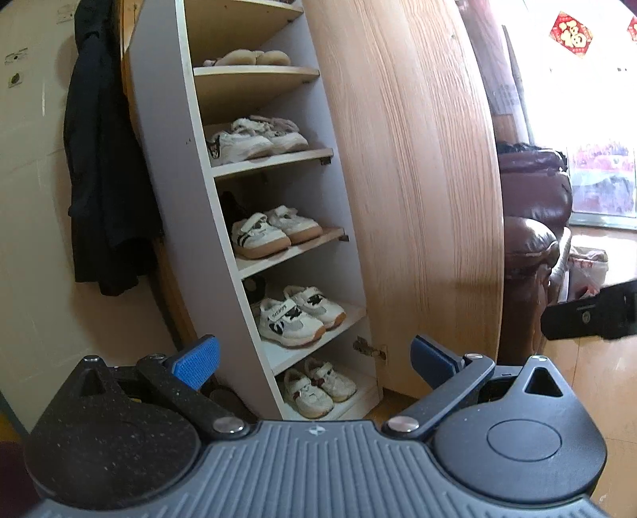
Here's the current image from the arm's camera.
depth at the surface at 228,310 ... 20 inches
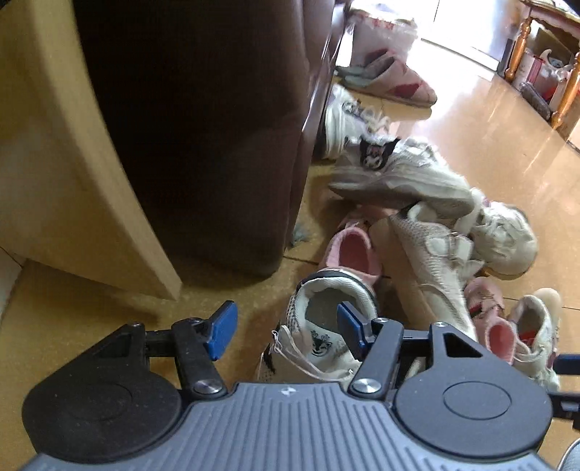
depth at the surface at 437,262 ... 7 inches
